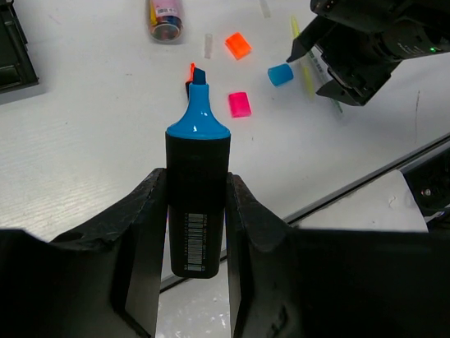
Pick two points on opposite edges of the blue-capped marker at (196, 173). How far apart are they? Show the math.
Real size ≈ 2.4 cm
Endpoints: (167, 173), (227, 173)
Size in pixels = 227 - 167 = 60 px
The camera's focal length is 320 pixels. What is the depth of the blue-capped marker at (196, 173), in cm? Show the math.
Distance = focal length × real size / size in pixels = 320 × 2.4 / 60 = 12.8 cm
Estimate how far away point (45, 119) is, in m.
0.36
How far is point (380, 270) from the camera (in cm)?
3.2
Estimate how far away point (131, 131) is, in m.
0.38
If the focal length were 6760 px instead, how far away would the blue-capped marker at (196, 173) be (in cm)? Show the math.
Distance = focal length × real size / size in pixels = 6760 × 2.4 / 60 = 270.4 cm
